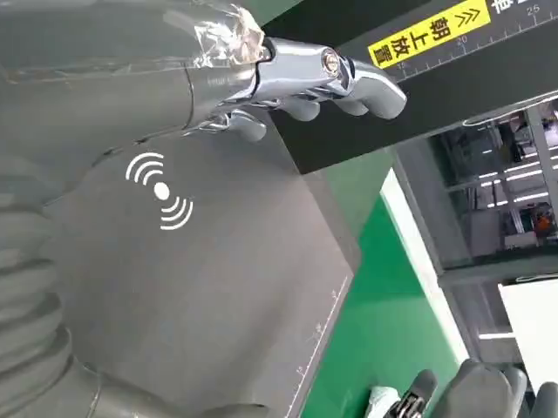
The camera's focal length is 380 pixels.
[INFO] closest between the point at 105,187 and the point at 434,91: the point at 105,187
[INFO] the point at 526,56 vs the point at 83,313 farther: the point at 526,56
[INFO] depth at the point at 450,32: 256mm
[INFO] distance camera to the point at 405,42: 272mm
